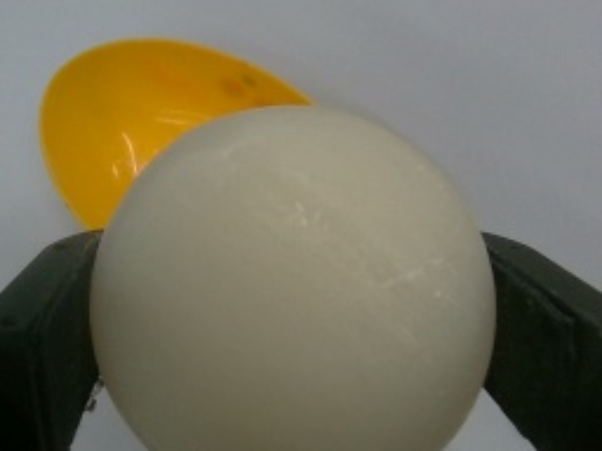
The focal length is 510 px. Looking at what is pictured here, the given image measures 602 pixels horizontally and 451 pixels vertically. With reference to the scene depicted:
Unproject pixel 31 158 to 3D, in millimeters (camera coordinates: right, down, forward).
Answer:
(-119, -30, 214)

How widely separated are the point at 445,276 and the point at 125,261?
5.0 cm

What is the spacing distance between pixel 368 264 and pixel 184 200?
2.9cm

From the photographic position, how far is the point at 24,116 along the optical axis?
0.219m

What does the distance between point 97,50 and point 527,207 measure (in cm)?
16.9

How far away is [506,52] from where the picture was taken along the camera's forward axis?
22.4 cm

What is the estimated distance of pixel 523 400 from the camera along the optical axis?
0.082 metres

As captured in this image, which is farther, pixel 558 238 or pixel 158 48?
pixel 558 238

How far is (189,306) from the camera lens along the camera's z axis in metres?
0.075

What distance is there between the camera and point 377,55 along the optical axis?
0.737 ft

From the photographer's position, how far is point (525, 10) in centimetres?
22.9

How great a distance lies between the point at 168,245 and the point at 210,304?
11 mm

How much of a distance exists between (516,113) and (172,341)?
18.7cm

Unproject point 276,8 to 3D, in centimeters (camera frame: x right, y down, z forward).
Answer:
(-1.2, -9.7, 23.1)

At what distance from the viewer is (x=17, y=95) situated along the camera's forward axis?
222mm

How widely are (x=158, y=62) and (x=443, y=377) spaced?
136 millimetres

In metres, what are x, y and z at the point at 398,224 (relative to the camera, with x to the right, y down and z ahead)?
(0.014, 0.000, 0.079)

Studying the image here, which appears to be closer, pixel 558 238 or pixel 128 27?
pixel 558 238

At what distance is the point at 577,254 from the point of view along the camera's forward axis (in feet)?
0.668

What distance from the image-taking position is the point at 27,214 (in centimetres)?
20.8

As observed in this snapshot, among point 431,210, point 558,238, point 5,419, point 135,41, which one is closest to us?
point 5,419

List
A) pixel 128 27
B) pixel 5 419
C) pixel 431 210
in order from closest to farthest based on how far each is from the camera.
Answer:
pixel 5 419
pixel 431 210
pixel 128 27

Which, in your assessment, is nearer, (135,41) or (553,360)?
(553,360)
